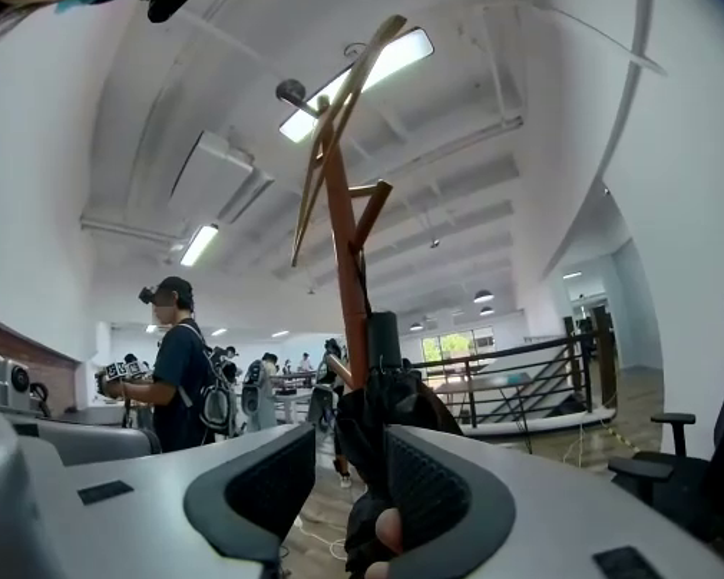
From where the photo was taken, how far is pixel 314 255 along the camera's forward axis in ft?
13.129

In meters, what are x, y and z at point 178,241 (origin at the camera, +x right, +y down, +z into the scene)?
(-2.256, -0.659, 2.197)

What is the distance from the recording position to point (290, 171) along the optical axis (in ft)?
7.387

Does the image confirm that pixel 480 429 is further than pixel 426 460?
Yes

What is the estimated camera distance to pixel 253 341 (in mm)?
4152

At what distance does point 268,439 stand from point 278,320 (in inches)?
180.95

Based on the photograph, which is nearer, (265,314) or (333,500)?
(333,500)

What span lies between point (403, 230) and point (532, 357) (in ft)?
9.508

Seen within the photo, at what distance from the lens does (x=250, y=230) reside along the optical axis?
3.082 m

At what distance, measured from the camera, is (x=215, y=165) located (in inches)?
56.35

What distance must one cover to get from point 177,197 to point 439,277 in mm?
4779

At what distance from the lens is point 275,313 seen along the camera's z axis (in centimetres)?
431.9

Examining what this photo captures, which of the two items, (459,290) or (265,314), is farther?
(459,290)

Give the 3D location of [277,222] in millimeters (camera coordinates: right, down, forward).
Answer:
(-1251, -1017, 3085)

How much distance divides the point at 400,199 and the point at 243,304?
3493 mm

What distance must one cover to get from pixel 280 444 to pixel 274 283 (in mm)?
4787

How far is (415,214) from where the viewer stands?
137.06 inches

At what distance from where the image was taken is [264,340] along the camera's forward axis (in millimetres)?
4242

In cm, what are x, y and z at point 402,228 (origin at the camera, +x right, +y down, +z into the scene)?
(72.3, -111.0, 387.0)

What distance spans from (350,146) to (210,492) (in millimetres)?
2692

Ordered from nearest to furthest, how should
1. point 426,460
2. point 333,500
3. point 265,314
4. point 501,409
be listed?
point 426,460, point 333,500, point 501,409, point 265,314

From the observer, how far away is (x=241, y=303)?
157.32 inches

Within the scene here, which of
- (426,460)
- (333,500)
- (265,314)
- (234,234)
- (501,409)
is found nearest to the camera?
(426,460)
